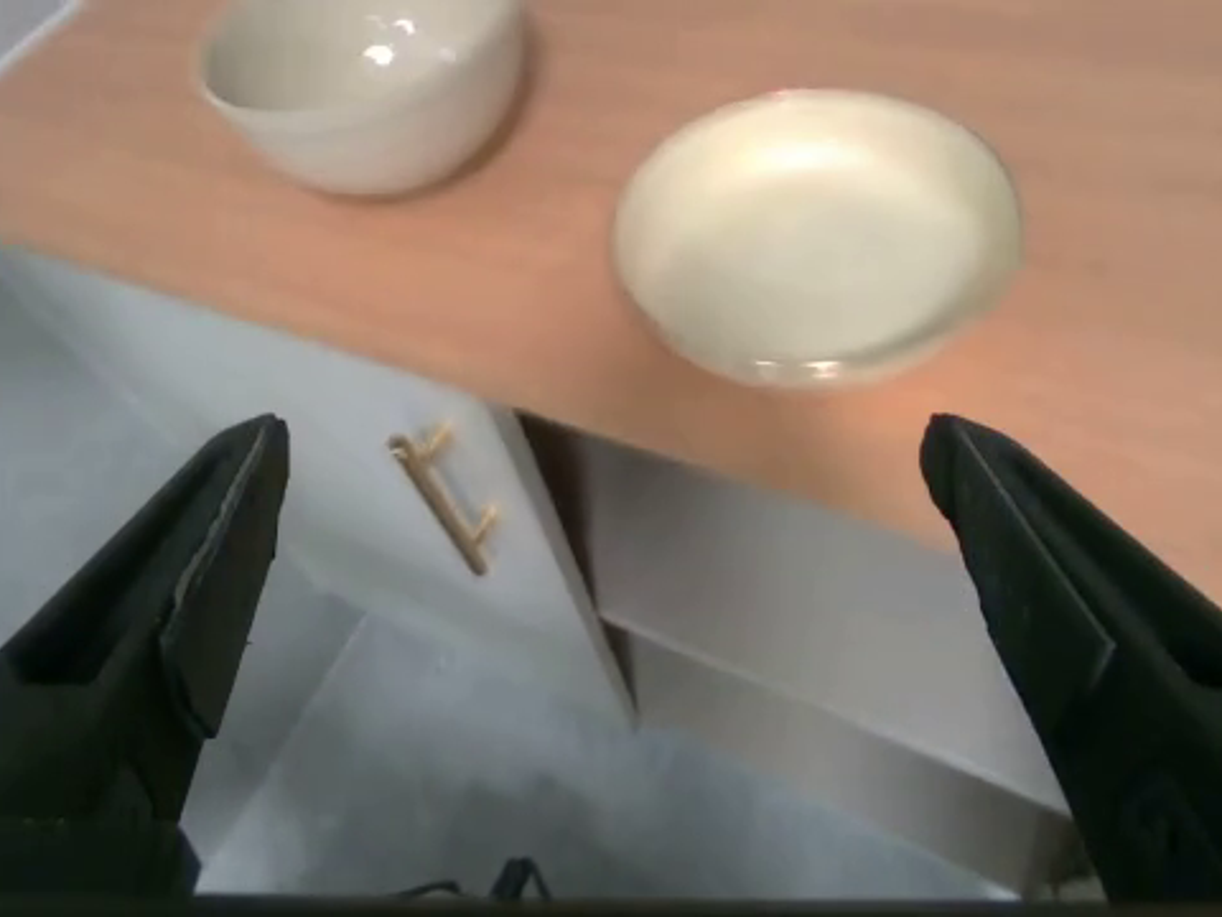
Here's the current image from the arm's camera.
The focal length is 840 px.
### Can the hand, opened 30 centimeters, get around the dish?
Yes.

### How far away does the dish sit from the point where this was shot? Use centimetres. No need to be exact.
32

